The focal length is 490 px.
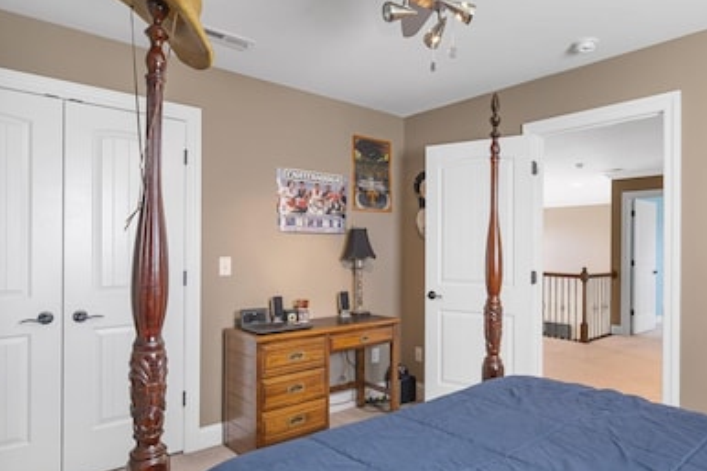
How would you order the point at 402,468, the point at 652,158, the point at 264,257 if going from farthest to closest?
the point at 652,158, the point at 264,257, the point at 402,468

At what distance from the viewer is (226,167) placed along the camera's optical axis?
3398mm

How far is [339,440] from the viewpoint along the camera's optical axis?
1309 millimetres

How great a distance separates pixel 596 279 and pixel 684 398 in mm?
4715

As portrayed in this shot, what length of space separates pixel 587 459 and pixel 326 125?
3.19 meters

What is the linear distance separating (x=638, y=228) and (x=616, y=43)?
5.04 m

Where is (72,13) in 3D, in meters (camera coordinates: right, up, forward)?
(-1.38, 1.10, 2.76)

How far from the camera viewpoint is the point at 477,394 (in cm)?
168

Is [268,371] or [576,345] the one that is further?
[576,345]

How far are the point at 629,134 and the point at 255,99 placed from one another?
342 cm

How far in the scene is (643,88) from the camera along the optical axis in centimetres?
269

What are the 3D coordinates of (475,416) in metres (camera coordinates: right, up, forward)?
(0.39, -0.57, 1.46)

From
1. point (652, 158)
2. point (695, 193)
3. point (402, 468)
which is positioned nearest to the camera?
point (402, 468)

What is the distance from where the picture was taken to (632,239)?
263 inches

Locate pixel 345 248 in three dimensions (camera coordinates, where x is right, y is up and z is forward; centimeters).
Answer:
(-3, -11, 392)

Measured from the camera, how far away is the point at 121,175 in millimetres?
3030

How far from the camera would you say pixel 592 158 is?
5.55m

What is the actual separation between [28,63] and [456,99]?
8.74ft

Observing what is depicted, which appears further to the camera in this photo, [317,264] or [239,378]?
[317,264]

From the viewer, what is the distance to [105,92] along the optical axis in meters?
3.01

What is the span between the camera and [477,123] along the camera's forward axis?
3696 mm

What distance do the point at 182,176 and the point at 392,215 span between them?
174 centimetres

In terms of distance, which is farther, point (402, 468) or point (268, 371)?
point (268, 371)
